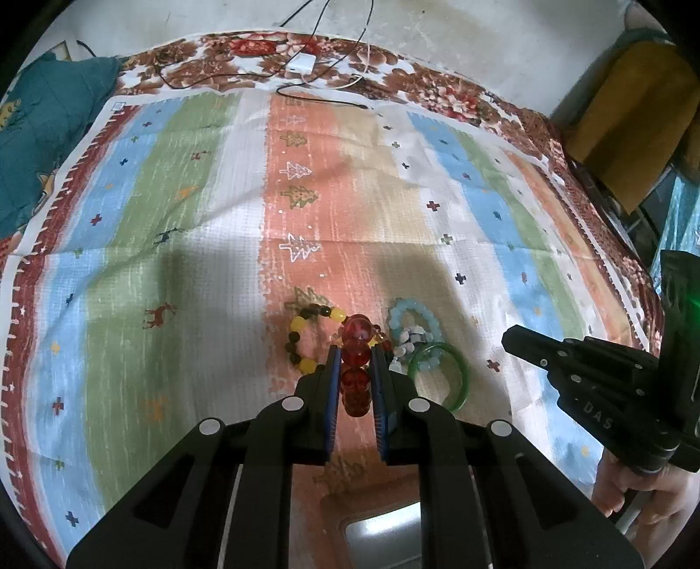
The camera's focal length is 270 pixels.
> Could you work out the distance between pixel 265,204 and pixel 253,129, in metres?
About 0.187 m apart.
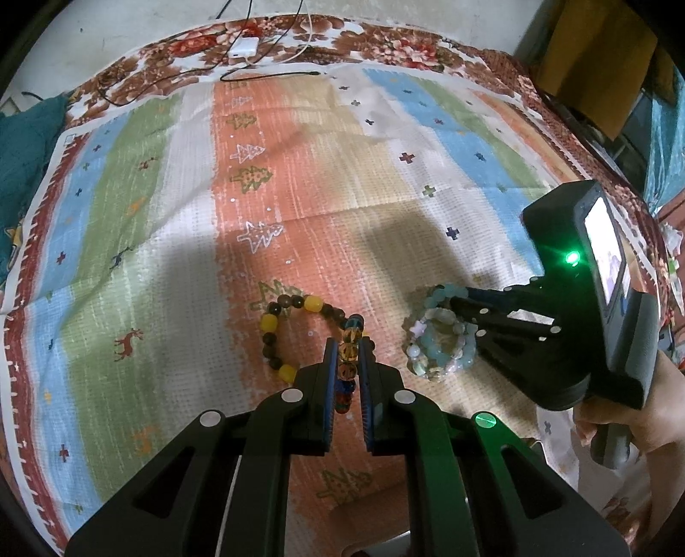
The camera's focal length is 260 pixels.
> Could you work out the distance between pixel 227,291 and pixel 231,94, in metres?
About 0.354 m apart.
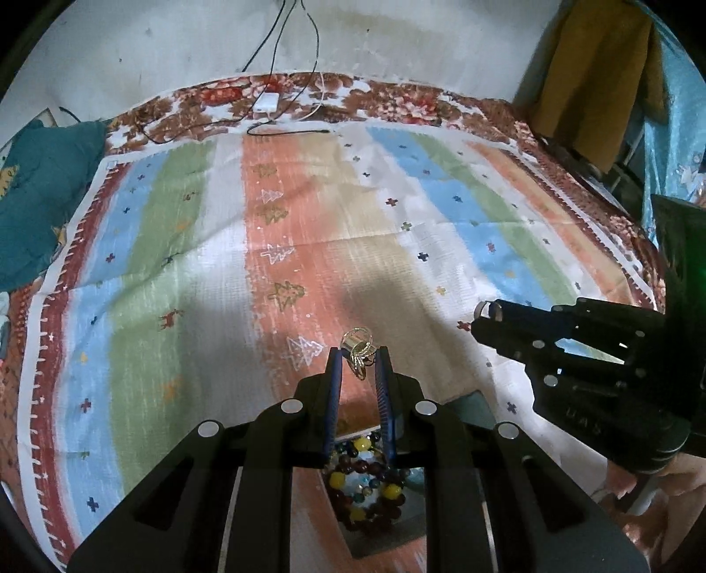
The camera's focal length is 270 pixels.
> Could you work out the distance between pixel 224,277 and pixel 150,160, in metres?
About 0.443 m apart.
